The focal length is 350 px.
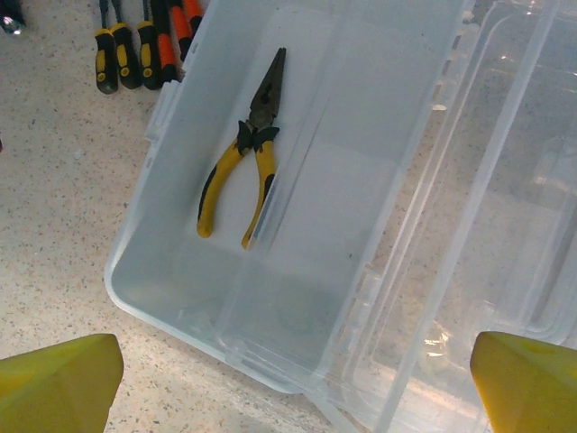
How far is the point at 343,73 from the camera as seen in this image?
276mm

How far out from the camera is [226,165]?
0.278 metres

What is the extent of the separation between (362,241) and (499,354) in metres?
0.183

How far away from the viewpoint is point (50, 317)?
319mm

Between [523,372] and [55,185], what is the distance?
1.240ft

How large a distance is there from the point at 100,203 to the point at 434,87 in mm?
286

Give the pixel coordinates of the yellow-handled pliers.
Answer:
(264, 161)

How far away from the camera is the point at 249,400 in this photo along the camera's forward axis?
274mm

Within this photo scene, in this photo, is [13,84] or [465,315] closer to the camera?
[465,315]

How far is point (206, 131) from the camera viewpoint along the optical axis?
26.7 cm

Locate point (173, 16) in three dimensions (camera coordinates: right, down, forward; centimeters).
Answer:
(-10.2, -17.8, 30.5)

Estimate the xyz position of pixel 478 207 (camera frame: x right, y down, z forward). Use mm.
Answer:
(134, -9, 250)

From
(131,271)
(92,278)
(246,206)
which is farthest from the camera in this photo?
(92,278)

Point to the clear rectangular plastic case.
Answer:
[135, 280]

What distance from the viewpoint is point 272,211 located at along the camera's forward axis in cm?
27.9

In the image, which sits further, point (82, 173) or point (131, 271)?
point (82, 173)

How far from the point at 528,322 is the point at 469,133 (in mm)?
137

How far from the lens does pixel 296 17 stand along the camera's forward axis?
11.31 inches

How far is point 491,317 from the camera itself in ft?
0.795
